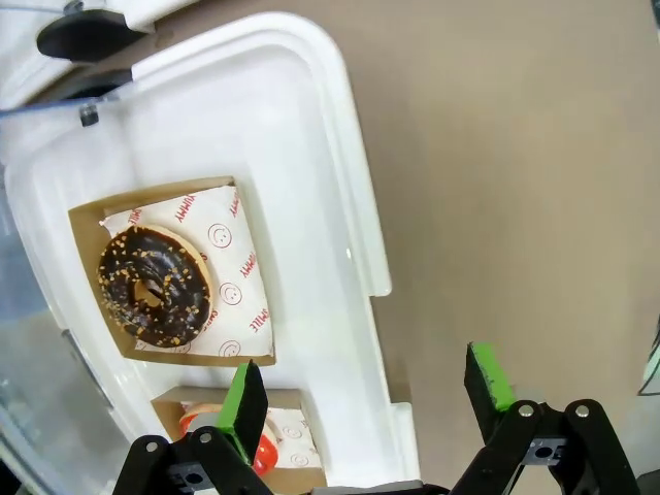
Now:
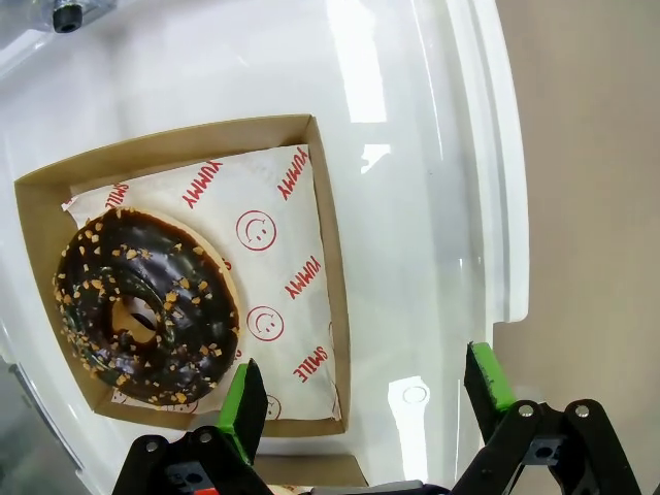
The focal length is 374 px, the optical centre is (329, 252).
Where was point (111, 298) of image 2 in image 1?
[133, 280]
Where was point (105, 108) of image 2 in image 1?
[122, 160]
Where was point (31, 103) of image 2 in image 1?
[71, 154]
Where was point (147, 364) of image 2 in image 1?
[156, 319]
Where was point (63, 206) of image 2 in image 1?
[100, 223]
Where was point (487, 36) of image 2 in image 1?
[343, 107]
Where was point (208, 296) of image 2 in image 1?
[189, 277]
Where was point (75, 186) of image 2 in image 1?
[107, 209]
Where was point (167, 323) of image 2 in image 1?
[166, 293]
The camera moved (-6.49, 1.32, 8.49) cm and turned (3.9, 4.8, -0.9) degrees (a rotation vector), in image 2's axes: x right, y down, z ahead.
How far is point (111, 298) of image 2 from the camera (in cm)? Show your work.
In image 1: (133, 280)
Lens distortion: too large to triangulate
Estimated depth ≈ 14.3 cm
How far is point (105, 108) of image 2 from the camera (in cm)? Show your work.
In image 1: (122, 160)
Lens distortion: too large to triangulate
Estimated depth ≈ 14.2 cm
